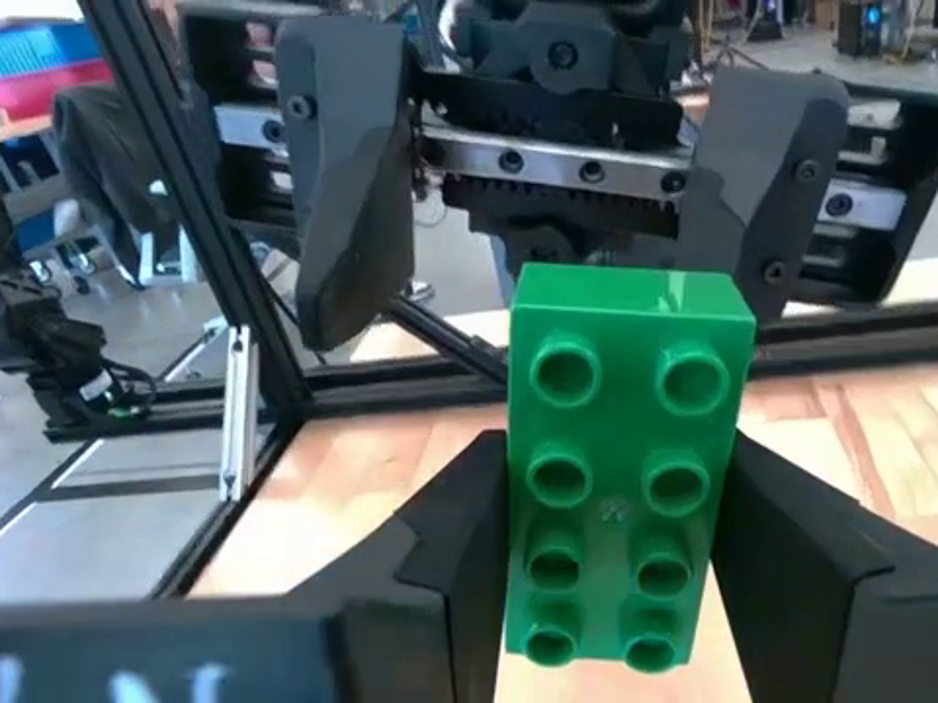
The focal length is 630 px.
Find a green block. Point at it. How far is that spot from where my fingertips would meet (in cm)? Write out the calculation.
Where the fingertips would meet: at (611, 453), depth ~ 10.9 cm
Green block: at (610, 528), depth ~ 9.0 cm
Ahead = object depth - fingertip depth = 9.0 - 10.9 = -1.9 cm
Right of the fingertips ~ -0.2 cm
Down from the fingertips ~ 0.8 cm
Straight-line distance = sqrt(ahead**2 + right**2 + down**2) = sqrt((-1.9)**2 + (-0.2)**2 + 0.8**2) = 2.1 cm
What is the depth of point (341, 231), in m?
0.127
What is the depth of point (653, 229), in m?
0.171
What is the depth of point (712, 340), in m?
0.081
